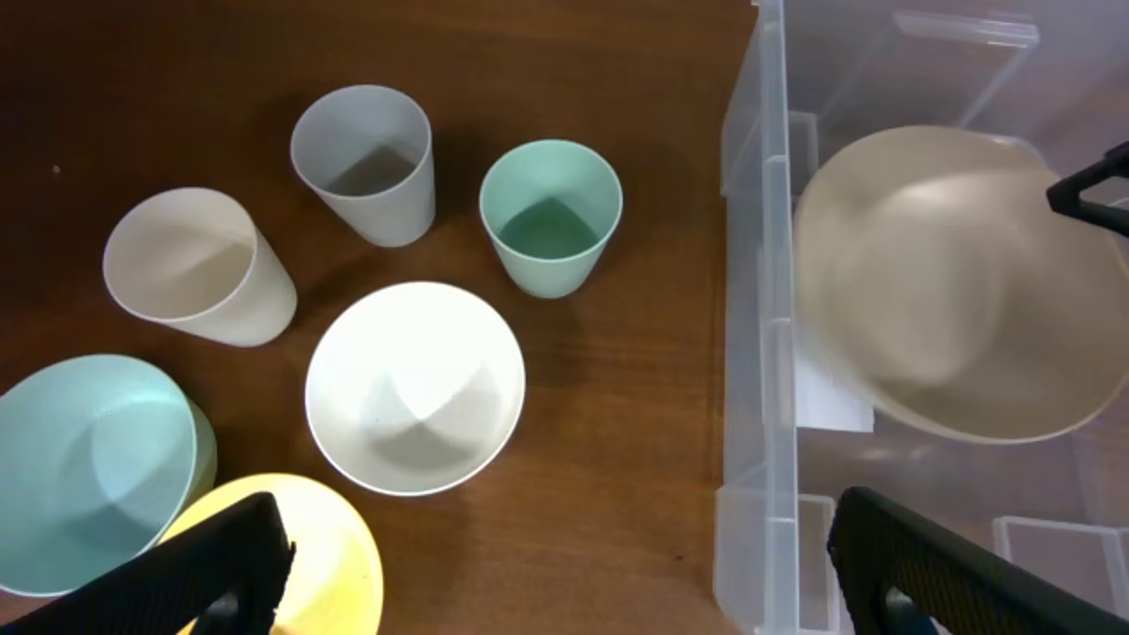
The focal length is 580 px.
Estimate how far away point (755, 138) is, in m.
0.306
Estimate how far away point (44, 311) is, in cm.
36.9
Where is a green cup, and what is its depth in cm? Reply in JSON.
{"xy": [551, 201], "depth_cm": 37.6}
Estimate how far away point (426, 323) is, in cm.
35.3
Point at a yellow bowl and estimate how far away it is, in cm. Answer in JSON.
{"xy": [330, 605], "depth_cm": 31.8}
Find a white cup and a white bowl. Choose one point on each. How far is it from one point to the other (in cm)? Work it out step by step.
White cup: at (362, 131), depth ≈ 35.9 cm
White bowl: at (417, 367), depth ≈ 36.2 cm
Difference in the image plane ≈ 15.2 cm
Depth difference = 36.2 − 35.9 = 0.3 cm
Distance = √(difference in the image plane² + depth difference²) = √(15.2² + 0.3²) = 15.2 cm
